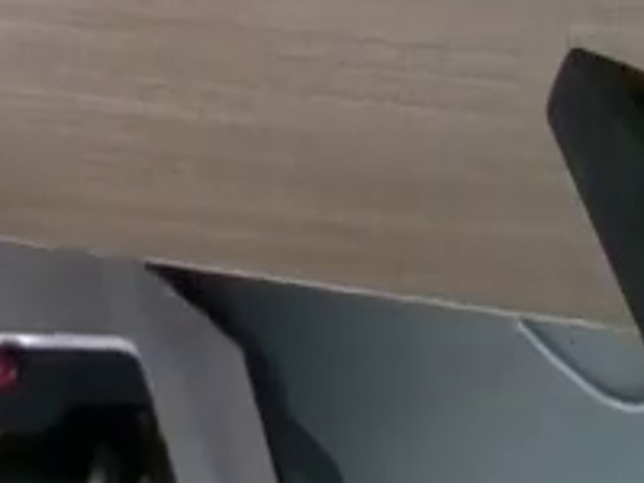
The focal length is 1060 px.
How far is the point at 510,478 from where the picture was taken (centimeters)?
The camera is 114.7 centimeters from the point at 510,478.
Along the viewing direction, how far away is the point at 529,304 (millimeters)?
Around 386 millimeters.
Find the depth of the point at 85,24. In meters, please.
I'd estimate 0.384 meters.
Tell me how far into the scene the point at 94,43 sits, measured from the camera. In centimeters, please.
It's 38.5 centimeters away.
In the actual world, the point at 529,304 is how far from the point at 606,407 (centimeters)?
My estimate is 79.1 centimeters.
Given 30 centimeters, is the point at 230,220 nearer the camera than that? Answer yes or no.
no
